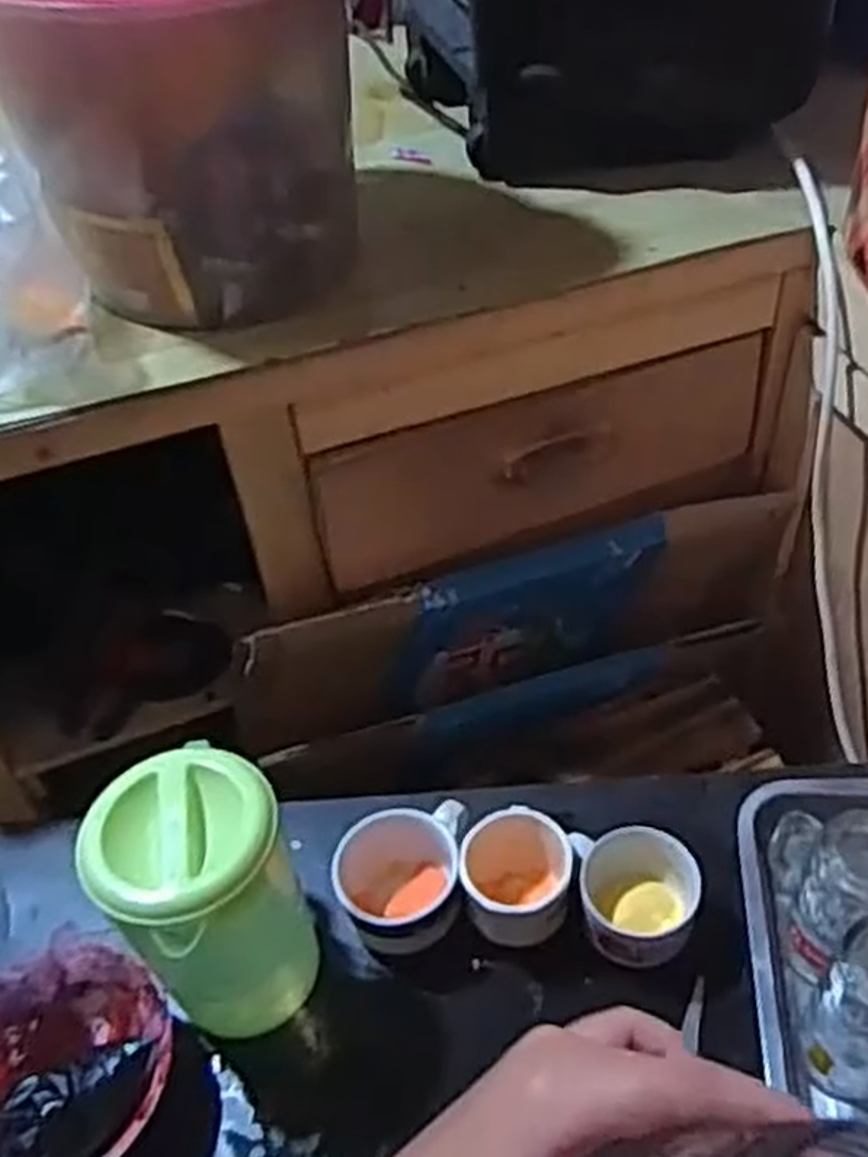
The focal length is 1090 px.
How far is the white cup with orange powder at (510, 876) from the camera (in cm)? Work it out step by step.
Endpoints: (517, 805), (517, 948)
Physical size ≈ 10.3 cm
Apparent size = 948 − 805 = 143 px
Distance = focal length × physical size ÷ apparent size = 1090 × 10.3 ÷ 143 = 78.5 cm
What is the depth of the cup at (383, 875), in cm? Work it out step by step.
Endpoints: (397, 808), (397, 957)
Physical size ≈ 10.9 cm
Apparent size = 957 − 808 = 149 px
Distance = focal length × physical size ÷ apparent size = 1090 × 10.9 ÷ 149 = 79.7 cm
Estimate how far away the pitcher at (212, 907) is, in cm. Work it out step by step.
Endpoints: (115, 778), (304, 1005)
Physical size ≈ 18.9 cm
Apparent size = √((304 − 115)² + (1005 − 778)²) = 295 px
Distance = focal length × physical size ÷ apparent size = 1090 × 18.9 ÷ 295 = 69.8 cm
